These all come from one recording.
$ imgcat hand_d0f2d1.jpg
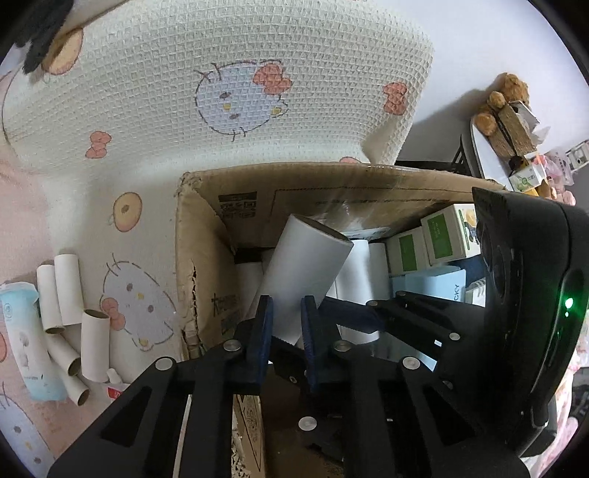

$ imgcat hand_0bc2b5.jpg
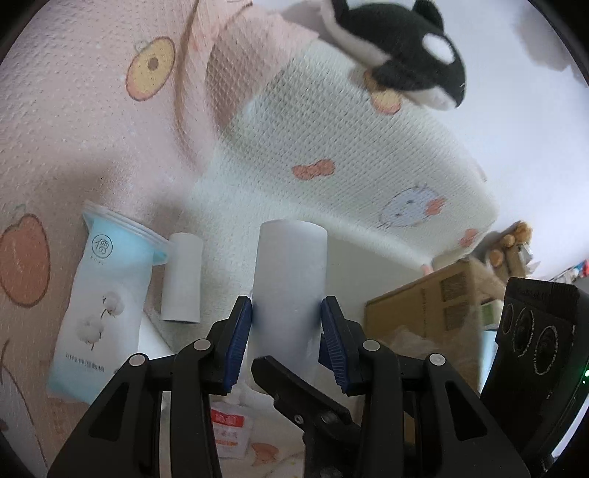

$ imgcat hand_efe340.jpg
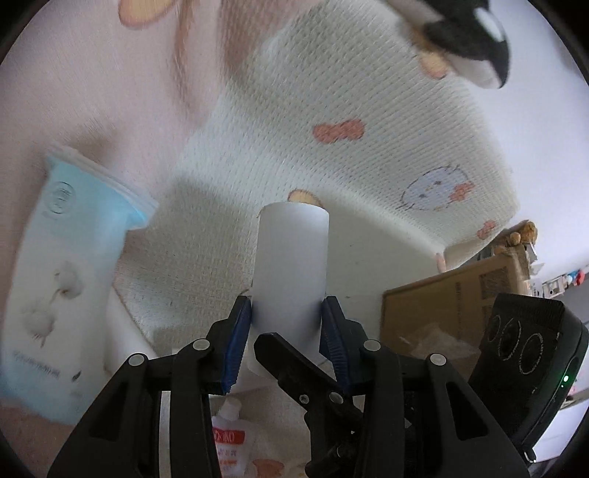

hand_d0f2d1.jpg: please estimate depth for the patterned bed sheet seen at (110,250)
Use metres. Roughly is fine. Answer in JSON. {"answer_m": 0.25}
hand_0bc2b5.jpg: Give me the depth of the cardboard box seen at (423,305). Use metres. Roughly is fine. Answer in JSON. {"answer_m": 0.23}
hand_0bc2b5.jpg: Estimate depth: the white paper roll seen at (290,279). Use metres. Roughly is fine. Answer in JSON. {"answer_m": 0.11}
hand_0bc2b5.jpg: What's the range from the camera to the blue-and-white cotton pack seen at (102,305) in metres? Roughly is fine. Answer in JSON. {"answer_m": 0.13}
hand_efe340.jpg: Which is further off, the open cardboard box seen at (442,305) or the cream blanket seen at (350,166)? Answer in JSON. {"answer": "cream blanket"}
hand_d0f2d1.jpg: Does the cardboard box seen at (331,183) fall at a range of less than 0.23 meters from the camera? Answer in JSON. {"answer": true}
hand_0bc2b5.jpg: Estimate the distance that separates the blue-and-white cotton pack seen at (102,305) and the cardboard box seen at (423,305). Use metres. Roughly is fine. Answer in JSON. {"answer_m": 0.33}
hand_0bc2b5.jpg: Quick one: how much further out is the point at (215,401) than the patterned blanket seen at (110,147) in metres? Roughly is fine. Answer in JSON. {"answer_m": 0.05}
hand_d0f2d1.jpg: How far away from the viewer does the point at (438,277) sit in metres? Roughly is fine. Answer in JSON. {"answer_m": 0.16}
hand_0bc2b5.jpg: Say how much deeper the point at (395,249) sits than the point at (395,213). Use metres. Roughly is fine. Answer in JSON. {"answer_m": 0.07}
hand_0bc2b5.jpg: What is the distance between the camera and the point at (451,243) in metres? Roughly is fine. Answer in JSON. {"answer_m": 0.42}
